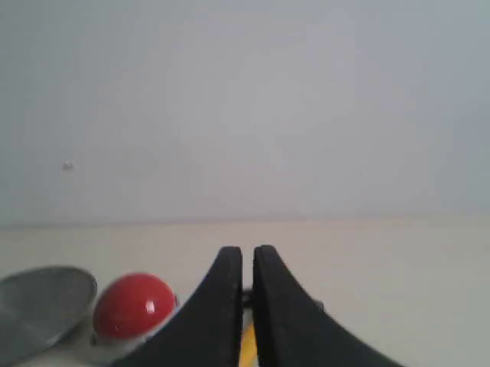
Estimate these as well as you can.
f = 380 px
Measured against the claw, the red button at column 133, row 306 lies left.
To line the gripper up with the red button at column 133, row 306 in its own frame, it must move 0.21 metres down.
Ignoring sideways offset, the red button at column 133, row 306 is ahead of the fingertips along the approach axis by 0.23 metres.
